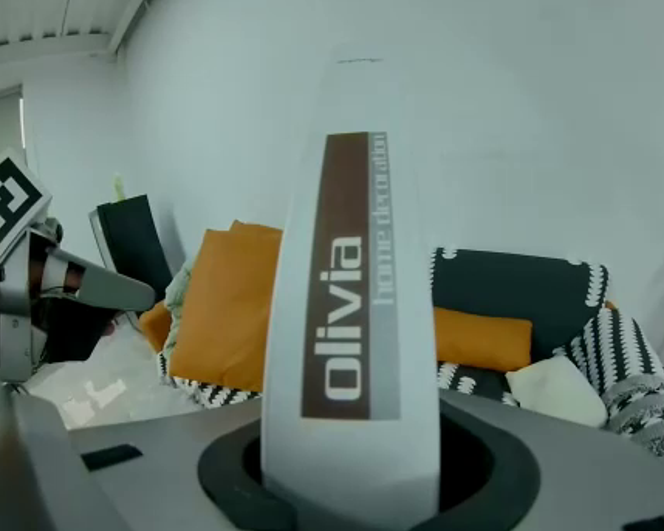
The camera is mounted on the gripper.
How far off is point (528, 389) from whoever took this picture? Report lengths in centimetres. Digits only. 38.7
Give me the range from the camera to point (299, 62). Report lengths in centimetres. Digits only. 74.4
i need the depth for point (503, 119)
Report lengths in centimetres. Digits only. 48.0
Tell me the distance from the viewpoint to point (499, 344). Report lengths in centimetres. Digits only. 51.3
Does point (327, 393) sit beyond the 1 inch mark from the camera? Yes
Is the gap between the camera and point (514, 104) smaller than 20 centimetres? No
